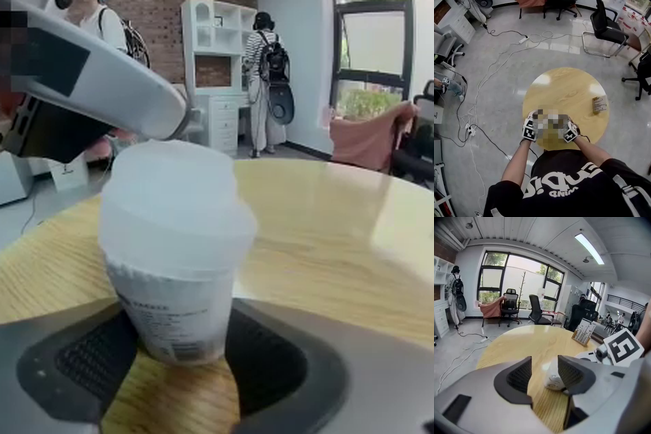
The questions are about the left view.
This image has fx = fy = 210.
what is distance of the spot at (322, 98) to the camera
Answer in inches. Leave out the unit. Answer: 91.8
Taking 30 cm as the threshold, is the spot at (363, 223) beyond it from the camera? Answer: No
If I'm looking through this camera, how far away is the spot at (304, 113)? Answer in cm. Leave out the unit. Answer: 260.0
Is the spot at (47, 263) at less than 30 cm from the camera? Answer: Yes
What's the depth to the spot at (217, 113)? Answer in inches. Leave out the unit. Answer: 87.0
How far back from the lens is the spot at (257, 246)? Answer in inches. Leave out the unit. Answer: 7.0
